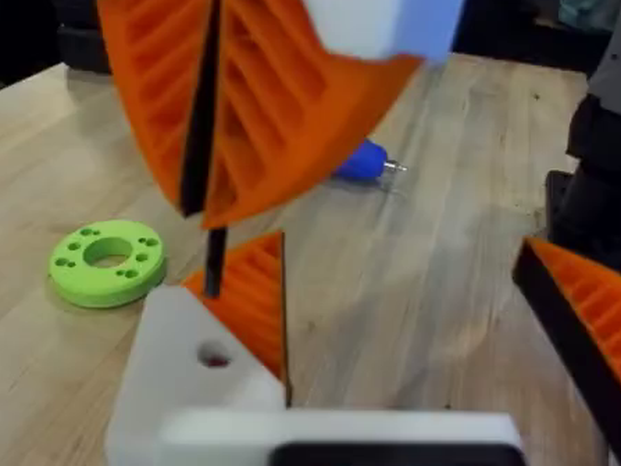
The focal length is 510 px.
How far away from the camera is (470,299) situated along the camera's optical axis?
41.4 cm

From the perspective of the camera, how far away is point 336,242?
46.0cm

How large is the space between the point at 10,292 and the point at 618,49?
1.586ft

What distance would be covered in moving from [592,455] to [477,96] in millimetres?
559

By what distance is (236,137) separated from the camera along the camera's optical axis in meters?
0.131

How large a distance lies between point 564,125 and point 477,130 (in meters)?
0.128

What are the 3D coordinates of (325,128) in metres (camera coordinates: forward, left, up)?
(0.115, -0.003, 0.024)

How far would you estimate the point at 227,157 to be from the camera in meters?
0.129

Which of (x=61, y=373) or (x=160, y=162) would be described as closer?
(x=160, y=162)

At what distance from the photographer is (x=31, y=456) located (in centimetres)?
28.1

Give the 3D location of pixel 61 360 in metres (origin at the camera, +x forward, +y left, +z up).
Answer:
(0.333, 0.168, -0.086)

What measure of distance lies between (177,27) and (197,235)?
0.331m

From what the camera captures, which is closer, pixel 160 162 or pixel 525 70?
pixel 160 162

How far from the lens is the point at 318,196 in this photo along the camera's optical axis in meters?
0.515

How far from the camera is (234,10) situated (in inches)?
4.76

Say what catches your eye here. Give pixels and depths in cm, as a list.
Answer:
- screw [213,248]: 12.9 cm

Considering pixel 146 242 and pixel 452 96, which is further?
pixel 452 96

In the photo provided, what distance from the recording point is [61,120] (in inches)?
23.94
